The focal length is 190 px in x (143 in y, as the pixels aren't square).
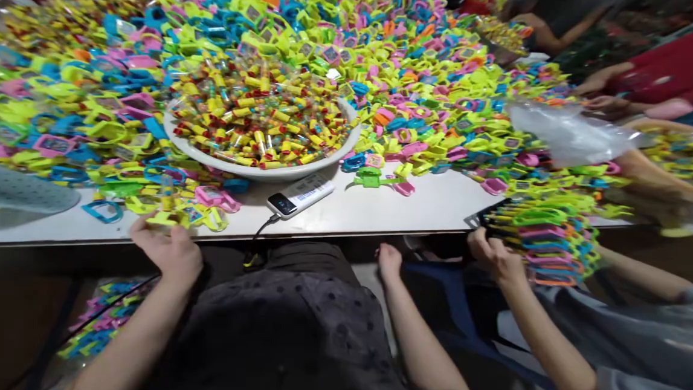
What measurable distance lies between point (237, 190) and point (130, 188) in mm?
177

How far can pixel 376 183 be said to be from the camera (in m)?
0.476

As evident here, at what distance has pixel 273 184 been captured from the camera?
38.7 cm

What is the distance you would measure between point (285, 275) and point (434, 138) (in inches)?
21.67

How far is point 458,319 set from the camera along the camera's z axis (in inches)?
27.36

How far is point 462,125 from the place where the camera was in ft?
1.731

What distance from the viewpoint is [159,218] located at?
8.38 inches

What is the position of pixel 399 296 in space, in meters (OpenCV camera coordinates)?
(0.105, 0.277, 0.428)

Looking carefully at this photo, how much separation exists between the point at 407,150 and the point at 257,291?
0.540 m

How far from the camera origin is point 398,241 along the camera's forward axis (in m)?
1.060

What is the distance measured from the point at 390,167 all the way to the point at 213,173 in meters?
0.436

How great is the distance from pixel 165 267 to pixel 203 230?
0.119 metres

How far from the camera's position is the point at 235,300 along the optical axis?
311 millimetres

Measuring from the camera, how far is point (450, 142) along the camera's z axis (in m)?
0.509

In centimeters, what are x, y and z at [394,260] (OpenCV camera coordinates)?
(11.2, 21.0, 49.4)

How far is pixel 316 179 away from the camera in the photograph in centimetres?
41.1

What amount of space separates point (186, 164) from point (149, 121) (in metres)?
0.117

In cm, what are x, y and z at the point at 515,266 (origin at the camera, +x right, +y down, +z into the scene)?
(32.8, 18.5, 43.6)
